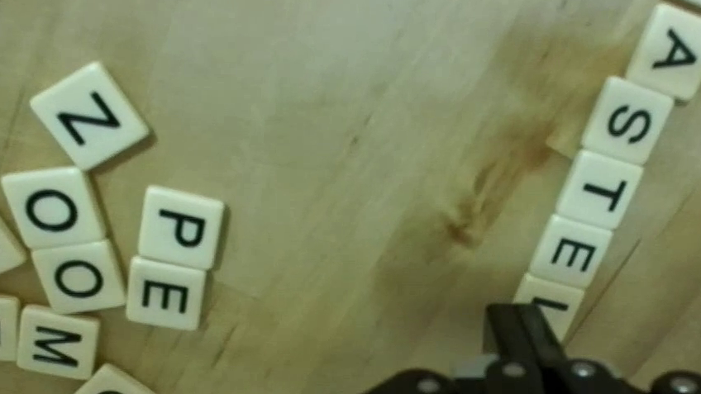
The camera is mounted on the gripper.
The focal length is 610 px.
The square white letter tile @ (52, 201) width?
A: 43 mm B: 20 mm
B: 20 mm

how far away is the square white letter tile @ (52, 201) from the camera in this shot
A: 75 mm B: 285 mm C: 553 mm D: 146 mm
D: 146 mm

